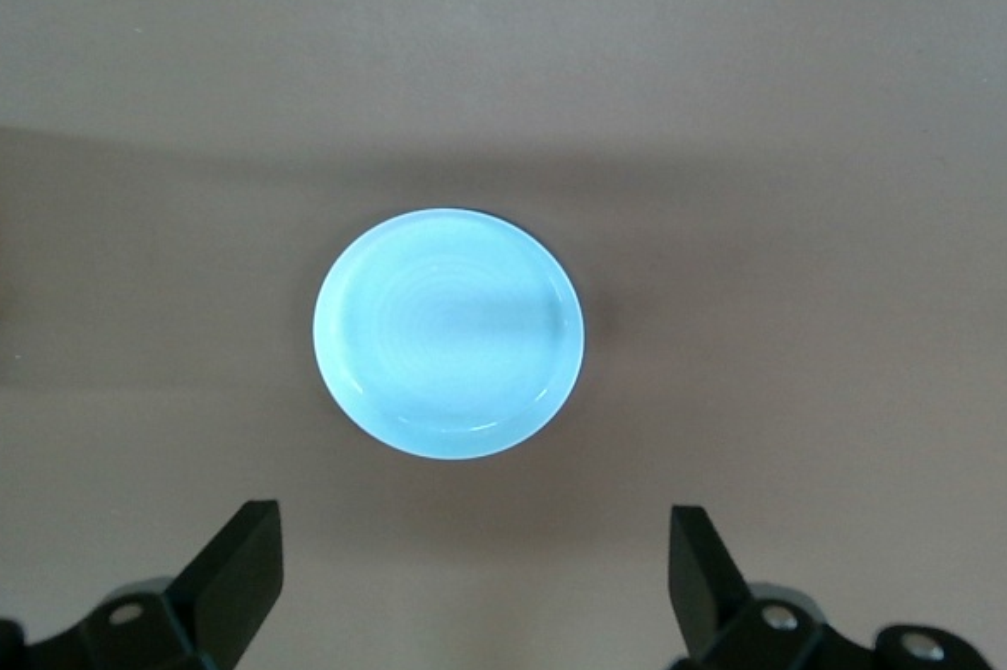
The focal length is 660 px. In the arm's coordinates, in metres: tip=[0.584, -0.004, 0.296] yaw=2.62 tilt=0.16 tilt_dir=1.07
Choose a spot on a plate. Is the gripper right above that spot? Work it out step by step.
Plate: pixel (448, 335)
Spot straight below the gripper: (503, 250)
Gap right in the picture ~ -0.040 m
Gap up in the picture ~ -0.062 m
Picture right, in the arm's axes = (cos(yaw), sin(yaw)) = (cos(2.62), sin(2.62)) = (-0.867, 0.498)
Picture up, in the arm's axes = (-sin(yaw), cos(yaw)) = (-0.498, -0.867)
Move = gap right * picture right + gap up * picture up = -0.040 * (-0.867, 0.498) + (-0.062) * (-0.498, -0.867) = (0.066, 0.034) m
Target = tip + move = (0.584, -0.004) + (0.066, 0.034) = (0.650, 0.030) m
Length of the move = sqrt(0.066**2 + 0.034**2) = 0.074 m
Lined up (within 0.02 m)? 0.074 >= 0.02, so no
